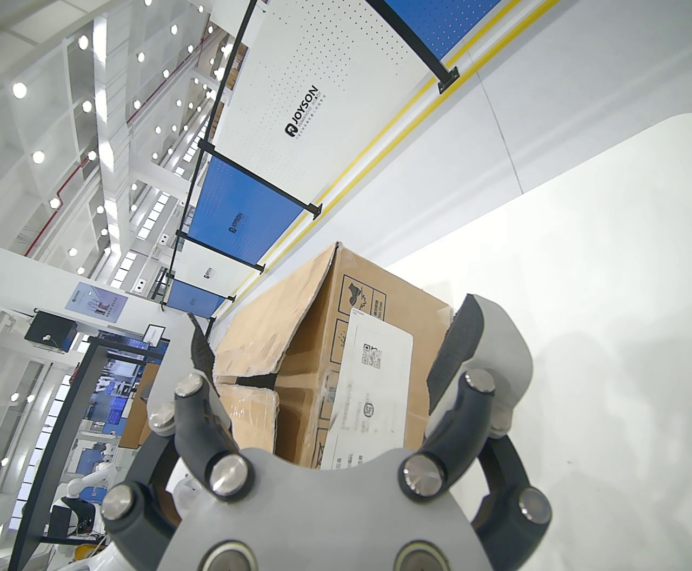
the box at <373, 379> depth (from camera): 20.4 centimeters
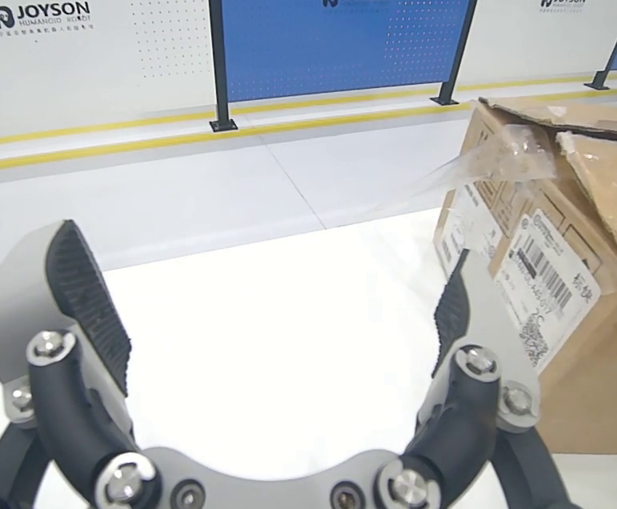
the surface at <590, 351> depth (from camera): 21.8 centimeters
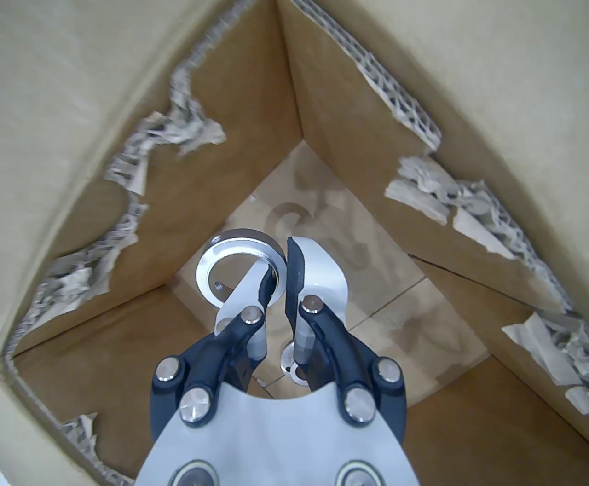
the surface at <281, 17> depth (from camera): 7.5 centimeters
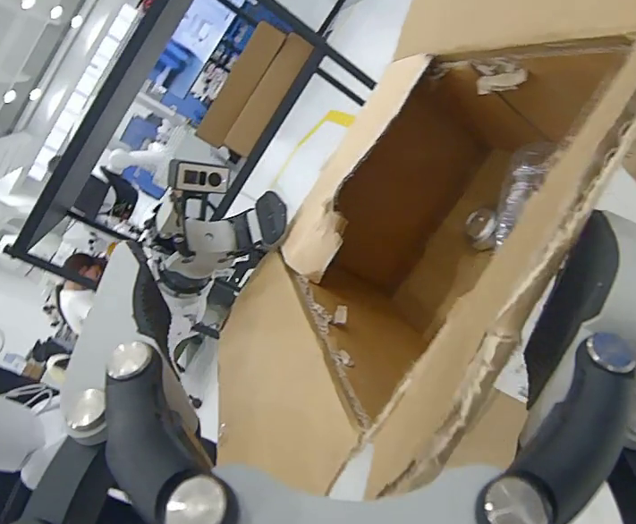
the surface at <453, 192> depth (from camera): 51.6 centimeters
